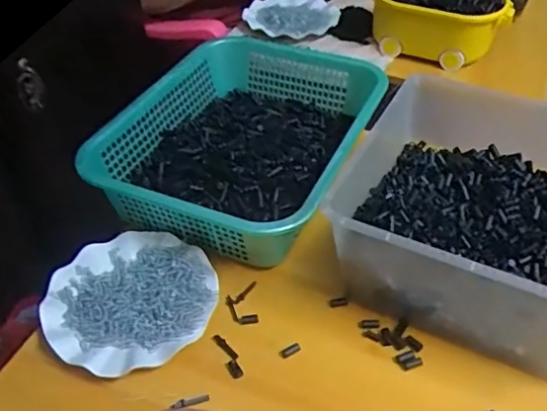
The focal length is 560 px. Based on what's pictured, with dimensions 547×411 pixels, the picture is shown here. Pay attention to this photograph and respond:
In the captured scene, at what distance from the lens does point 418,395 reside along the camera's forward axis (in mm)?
541

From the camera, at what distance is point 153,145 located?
76.8 centimetres

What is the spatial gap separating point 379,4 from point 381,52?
90mm

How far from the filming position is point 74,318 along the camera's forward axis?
0.59 meters

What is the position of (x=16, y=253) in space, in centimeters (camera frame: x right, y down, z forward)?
(-47.9, 8.9, 105.0)

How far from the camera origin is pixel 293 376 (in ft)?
1.84

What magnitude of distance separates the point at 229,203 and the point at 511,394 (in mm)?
356

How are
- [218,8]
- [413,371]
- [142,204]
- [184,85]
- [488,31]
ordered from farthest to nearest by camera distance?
1. [218,8]
2. [488,31]
3. [184,85]
4. [142,204]
5. [413,371]

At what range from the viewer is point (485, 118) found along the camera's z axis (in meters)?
0.73

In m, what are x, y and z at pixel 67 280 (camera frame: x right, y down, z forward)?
(-0.227, 0.082, 0.621)

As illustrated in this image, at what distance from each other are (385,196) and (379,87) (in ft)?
0.68

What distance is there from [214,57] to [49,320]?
17.96 inches

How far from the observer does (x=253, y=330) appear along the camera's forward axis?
60.0 centimetres

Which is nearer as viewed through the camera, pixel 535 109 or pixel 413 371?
pixel 413 371

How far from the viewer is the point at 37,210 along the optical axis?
1.03 metres

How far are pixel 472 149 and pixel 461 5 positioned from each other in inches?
14.35

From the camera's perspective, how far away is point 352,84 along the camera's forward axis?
2.764 ft

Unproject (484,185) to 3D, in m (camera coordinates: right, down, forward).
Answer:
(0.251, -0.024, 0.672)

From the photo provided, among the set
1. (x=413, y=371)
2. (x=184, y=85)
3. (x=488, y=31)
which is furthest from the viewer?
(x=488, y=31)

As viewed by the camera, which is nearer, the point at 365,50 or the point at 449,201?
the point at 449,201

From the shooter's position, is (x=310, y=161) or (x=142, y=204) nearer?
(x=142, y=204)

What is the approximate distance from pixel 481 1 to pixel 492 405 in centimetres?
71.3

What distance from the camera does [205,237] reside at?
2.123 feet
